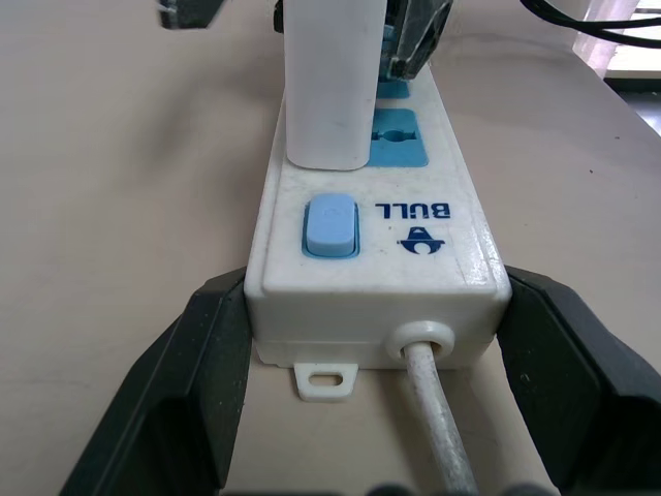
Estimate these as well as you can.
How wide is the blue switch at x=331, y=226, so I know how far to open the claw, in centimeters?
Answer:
The blue switch at x=331, y=226: about 1.2 centimeters.
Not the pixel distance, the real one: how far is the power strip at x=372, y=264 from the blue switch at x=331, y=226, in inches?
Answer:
0.5 inches
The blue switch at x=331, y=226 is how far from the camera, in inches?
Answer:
The camera is 3.6 inches from the blue switch at x=331, y=226.
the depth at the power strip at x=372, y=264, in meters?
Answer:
0.089 meters from the camera.
